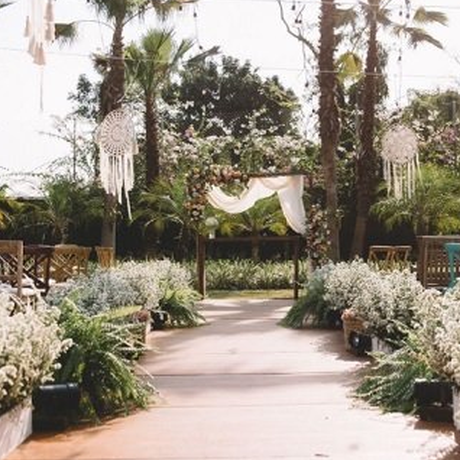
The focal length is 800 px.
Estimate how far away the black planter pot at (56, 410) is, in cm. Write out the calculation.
Endpoints: (56, 383), (56, 431)
Real span ≈ 23.5 cm
Span in the image = 431 - 383 = 48 px
Depth = focal length * real span / span in the image = 800 * 23.5 / 48 = 391.7 cm
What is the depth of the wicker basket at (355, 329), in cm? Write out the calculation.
Endpoints: (350, 308), (355, 355)
Real span ≈ 40.0 cm
Span in the image = sqrt((355 - 350)^2 + (355 - 308)^2) = 47 px
Depth = focal length * real span / span in the image = 800 * 40.0 / 47 = 680.9 cm
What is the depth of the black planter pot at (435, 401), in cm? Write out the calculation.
Endpoints: (432, 379), (432, 422)
Real span ≈ 21.2 cm
Span in the image = 422 - 379 = 43 px
Depth = focal length * real span / span in the image = 800 * 21.2 / 43 = 394.4 cm
